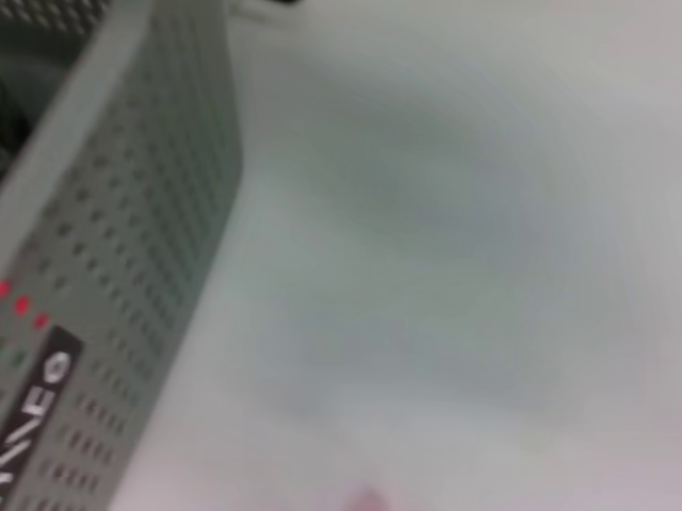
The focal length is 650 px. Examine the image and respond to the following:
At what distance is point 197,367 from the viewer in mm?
269

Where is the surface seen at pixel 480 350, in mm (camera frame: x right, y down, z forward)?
(61, 38, 273)

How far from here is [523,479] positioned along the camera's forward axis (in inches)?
9.91

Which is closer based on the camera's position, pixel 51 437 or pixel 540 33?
pixel 51 437

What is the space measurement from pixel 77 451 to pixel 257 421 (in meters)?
0.078

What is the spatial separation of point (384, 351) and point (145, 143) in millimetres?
135

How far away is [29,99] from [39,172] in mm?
210

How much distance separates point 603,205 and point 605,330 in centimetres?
6.1

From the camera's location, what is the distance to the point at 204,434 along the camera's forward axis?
25.8 centimetres

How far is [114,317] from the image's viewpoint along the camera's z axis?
196mm

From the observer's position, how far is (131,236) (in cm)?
19.3

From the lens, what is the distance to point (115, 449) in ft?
0.747

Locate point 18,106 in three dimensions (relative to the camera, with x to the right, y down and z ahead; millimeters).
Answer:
(-145, -70, 302)

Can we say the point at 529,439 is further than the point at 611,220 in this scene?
No

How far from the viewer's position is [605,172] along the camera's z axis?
0.310m

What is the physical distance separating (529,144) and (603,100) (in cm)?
4.8

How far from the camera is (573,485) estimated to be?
0.251 m

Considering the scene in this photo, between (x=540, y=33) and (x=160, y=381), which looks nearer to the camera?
(x=160, y=381)

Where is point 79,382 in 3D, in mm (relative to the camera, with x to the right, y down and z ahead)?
(-72, 35, 186)

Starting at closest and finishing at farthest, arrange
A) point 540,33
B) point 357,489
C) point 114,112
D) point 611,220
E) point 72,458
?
point 114,112, point 72,458, point 357,489, point 611,220, point 540,33

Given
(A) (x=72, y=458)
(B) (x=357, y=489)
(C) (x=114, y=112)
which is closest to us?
(C) (x=114, y=112)

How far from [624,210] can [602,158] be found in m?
0.029

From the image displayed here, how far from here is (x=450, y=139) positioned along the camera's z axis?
1.042ft
